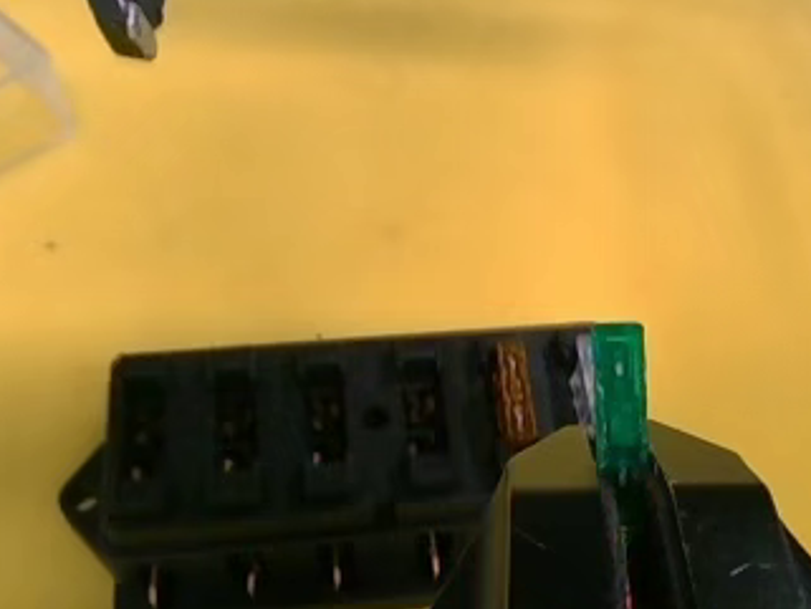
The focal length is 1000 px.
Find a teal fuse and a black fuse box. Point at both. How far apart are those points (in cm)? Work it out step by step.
Teal fuse: at (620, 342), depth: about 8.1 cm
Black fuse box: at (289, 481), depth: about 15.7 cm
Offset across the image: about 4.9 cm
Depth offset = 15.7 - 8.1 = 7.6 cm
Straight-line distance = sqrt(offset across the image^2 + depth offset^2) = sqrt(4.9^2 + 7.6^2) = 9.0 cm
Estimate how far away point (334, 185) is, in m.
0.232
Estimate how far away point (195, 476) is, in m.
0.155
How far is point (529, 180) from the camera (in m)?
0.240
